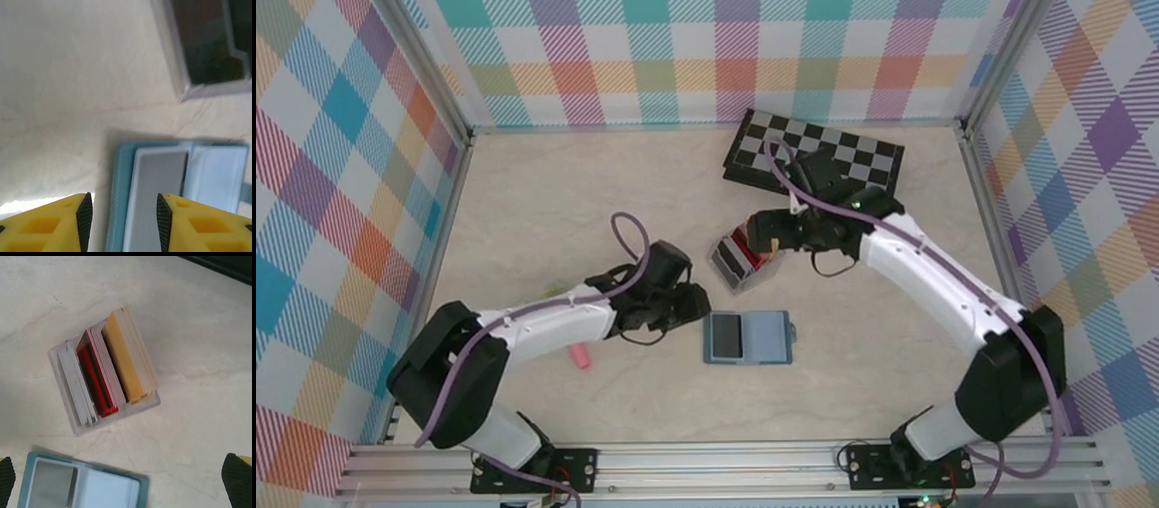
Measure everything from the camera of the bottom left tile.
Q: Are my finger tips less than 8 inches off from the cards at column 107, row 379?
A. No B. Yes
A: B. Yes
